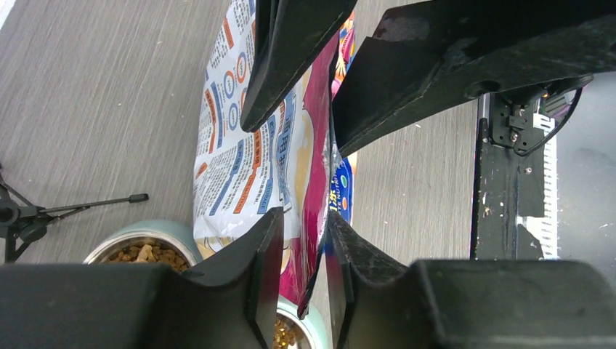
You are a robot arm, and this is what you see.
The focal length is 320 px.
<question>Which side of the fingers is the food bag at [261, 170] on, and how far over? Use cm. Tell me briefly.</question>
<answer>Probably 2.9 cm left.</answer>
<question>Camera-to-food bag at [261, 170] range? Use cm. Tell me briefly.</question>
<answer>22.5 cm or so.</answer>
